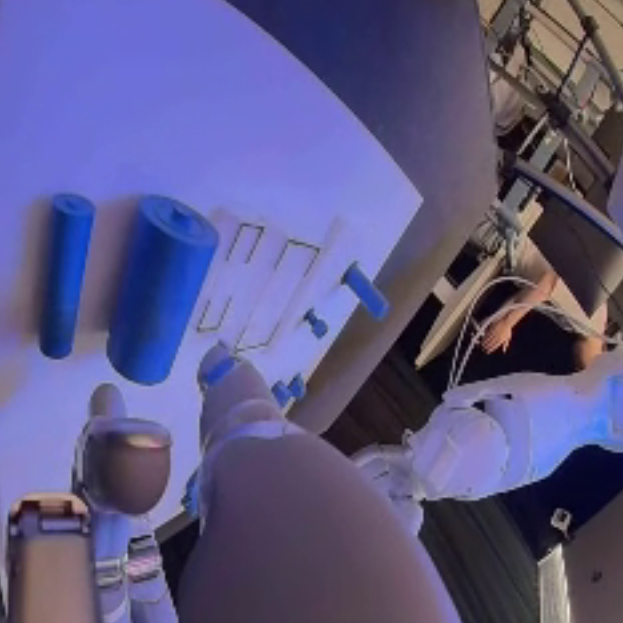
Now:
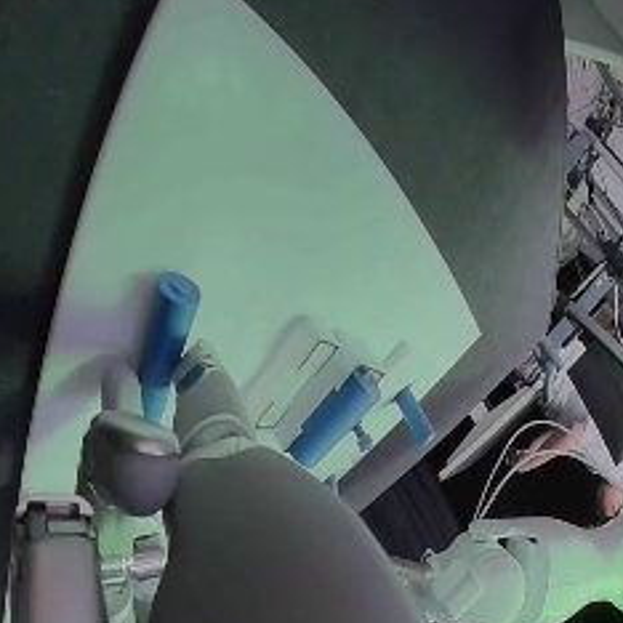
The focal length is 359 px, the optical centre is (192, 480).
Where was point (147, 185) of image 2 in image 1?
[35, 119]
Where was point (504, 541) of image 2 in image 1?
[480, 404]
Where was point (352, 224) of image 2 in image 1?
[255, 106]
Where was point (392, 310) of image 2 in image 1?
[319, 186]
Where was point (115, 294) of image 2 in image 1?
[28, 232]
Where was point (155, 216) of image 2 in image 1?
[50, 147]
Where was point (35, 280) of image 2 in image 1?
out of view
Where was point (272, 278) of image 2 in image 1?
[183, 177]
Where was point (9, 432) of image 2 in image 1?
out of view
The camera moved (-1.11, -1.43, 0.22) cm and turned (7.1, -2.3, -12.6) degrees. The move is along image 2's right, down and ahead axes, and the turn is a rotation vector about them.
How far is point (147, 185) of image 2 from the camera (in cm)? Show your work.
Same point in image 1: (35, 119)
Lens distortion: too large to triangulate
Estimated depth ≈ 8.6 cm
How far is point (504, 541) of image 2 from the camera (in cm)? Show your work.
Same point in image 1: (480, 404)
Lens distortion: too large to triangulate
Estimated depth ≈ 33.5 cm
